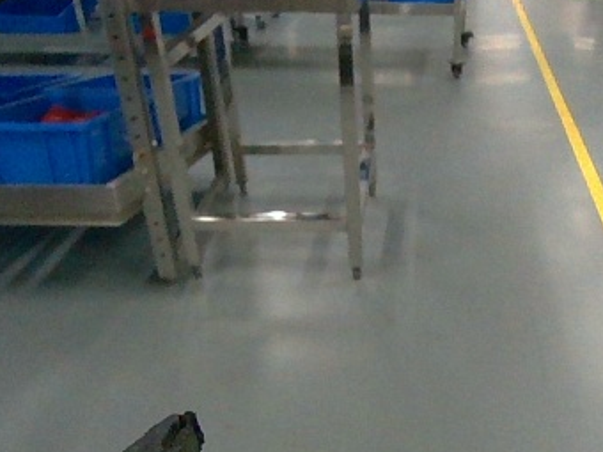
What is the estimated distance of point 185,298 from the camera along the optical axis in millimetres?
2055

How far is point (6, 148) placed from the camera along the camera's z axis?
1.87 m

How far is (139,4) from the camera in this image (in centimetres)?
177.5

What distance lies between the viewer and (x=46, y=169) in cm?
187.2

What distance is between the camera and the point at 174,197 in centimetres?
203.7

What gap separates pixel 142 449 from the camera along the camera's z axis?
91 mm

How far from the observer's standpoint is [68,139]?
1.83 metres

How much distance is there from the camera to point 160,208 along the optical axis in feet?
6.59
